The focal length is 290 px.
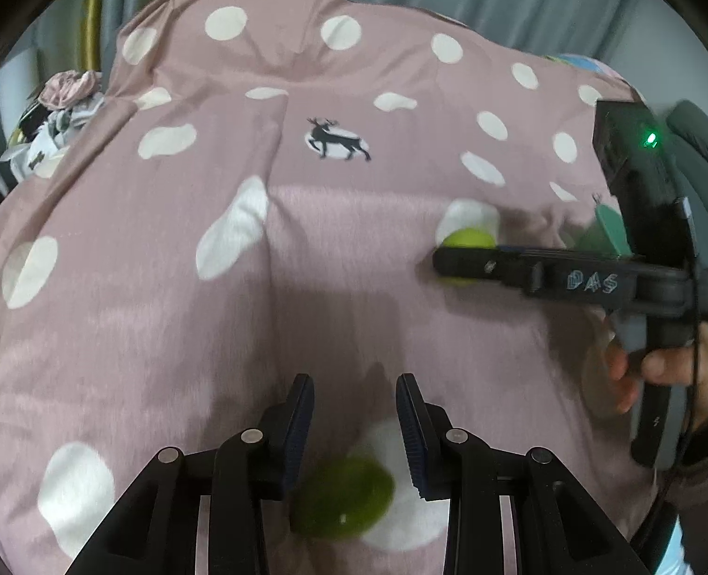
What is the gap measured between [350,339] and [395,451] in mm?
66

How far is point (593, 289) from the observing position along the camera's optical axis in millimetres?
82

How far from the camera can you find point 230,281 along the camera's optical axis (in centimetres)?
13.4

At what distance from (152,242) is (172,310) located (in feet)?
0.202

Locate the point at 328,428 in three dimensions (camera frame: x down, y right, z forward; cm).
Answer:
(6.8, -1.3, 12.8)

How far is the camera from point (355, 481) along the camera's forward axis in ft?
0.376

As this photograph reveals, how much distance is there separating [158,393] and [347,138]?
298 mm

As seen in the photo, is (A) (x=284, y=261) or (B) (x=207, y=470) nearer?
(B) (x=207, y=470)

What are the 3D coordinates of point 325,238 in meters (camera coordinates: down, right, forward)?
(-0.032, -0.018, 0.186)

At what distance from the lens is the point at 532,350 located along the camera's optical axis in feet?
0.603

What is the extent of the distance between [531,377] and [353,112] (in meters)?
0.378

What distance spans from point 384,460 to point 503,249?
0.398 ft

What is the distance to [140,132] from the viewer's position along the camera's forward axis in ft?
0.759

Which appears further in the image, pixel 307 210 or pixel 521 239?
pixel 521 239

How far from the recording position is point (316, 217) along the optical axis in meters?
0.184

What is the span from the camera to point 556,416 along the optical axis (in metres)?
0.154

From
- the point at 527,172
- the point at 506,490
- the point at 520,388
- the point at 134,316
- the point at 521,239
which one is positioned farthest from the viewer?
the point at 527,172

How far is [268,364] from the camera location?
11.8 cm

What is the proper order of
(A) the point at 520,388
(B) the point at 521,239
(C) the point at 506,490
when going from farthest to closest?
(B) the point at 521,239 > (A) the point at 520,388 > (C) the point at 506,490

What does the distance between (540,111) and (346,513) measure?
0.719 m

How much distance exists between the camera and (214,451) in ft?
0.228

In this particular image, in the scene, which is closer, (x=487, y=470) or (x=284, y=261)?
(x=487, y=470)

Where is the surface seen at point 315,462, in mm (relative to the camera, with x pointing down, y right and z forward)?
(81, -19, 116)
